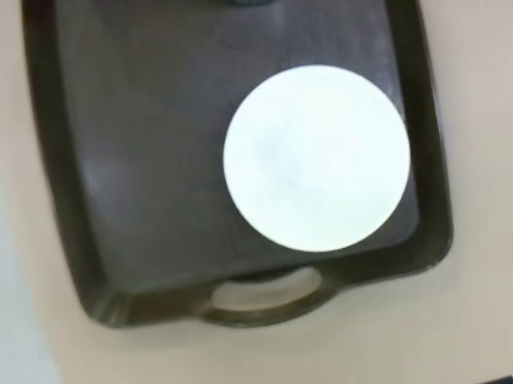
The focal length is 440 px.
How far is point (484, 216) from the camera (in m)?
0.337
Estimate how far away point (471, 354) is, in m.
0.370
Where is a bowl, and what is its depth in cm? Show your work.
Pixel: (317, 159)
Opposite edges: (223, 159), (410, 159)
Size in pixels = 410 − 223 = 187 px
Physical size ≈ 11.4 cm
Depth = focal length × physical size ÷ size in pixels = 440 × 11.4 ÷ 187 = 26.8 cm
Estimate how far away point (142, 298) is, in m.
0.328
